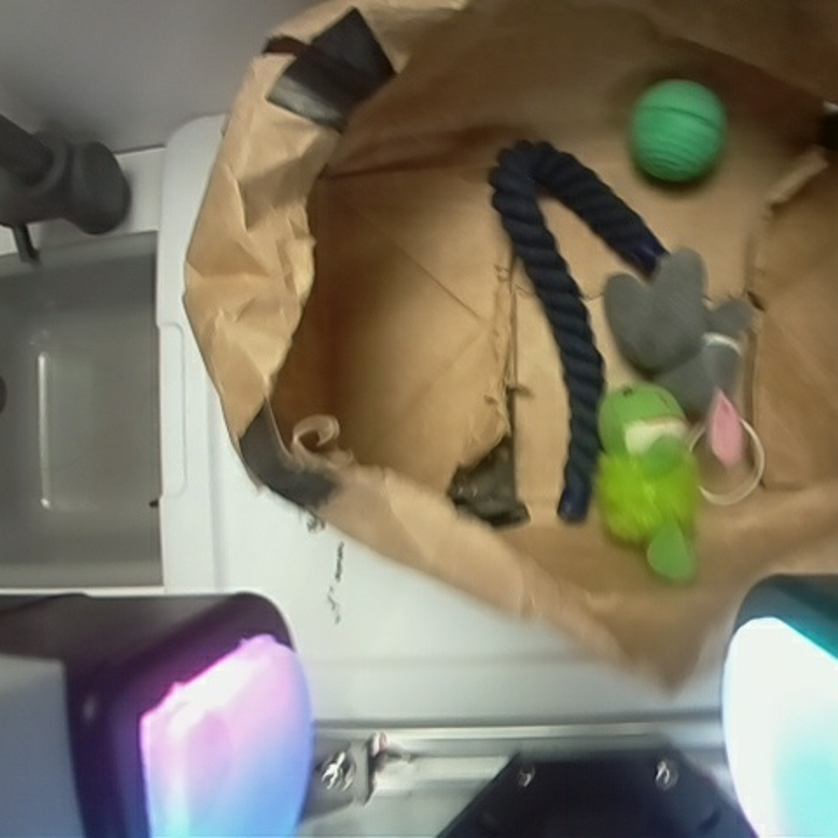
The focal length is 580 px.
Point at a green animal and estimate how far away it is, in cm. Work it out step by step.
Location: (645, 470)
Edge pixels: (648, 384), (648, 563)
Span in pixels = 563 - 384 = 179 px
Actual span ≈ 6.6 cm
Distance = focal length * actual span / span in pixels = 580 * 6.6 / 179 = 21.4 cm
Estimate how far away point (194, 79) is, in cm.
24.8
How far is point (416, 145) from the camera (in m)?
0.26
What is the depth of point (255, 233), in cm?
16.5
